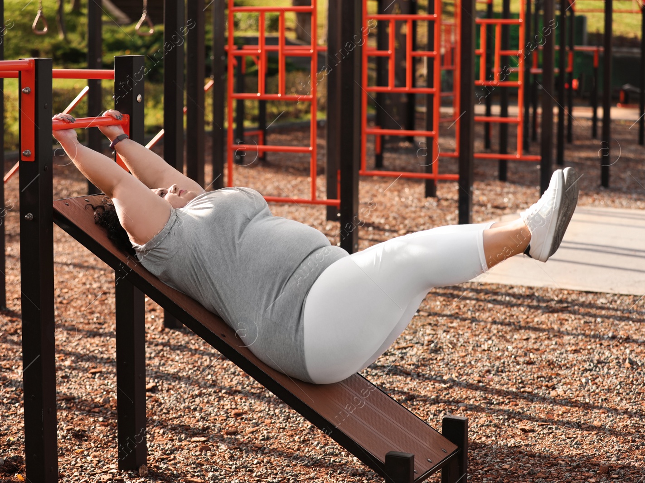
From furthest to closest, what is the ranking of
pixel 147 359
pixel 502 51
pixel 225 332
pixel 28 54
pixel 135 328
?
pixel 28 54 → pixel 502 51 → pixel 147 359 → pixel 135 328 → pixel 225 332

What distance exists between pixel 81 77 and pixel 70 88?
357 inches

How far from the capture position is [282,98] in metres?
5.92

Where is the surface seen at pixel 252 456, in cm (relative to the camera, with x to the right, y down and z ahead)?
(-24, 74, 275)

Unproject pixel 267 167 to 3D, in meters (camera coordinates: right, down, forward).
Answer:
(-0.67, -0.90, 9.67)

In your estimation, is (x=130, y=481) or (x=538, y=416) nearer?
(x=130, y=481)

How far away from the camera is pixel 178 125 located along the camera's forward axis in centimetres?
397

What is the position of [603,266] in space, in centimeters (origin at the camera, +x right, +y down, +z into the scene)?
(184, 17, 517)

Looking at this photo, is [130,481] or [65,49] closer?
[130,481]

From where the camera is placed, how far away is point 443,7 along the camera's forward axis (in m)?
24.2

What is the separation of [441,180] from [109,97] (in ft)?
17.6

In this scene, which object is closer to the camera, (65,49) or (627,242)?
(627,242)

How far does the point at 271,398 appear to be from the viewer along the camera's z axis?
3283 millimetres

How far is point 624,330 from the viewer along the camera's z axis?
4.01m

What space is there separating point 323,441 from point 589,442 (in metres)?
0.95

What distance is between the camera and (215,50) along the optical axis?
634 centimetres

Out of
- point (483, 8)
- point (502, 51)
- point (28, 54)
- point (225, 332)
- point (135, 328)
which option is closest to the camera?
point (225, 332)

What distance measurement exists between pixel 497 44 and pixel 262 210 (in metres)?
6.62

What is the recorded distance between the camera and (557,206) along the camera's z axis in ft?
6.62

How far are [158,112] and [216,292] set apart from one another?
454 inches

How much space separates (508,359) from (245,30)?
630 inches

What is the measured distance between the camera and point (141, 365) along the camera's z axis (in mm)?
2636

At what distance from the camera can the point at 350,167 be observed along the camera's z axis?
185 inches
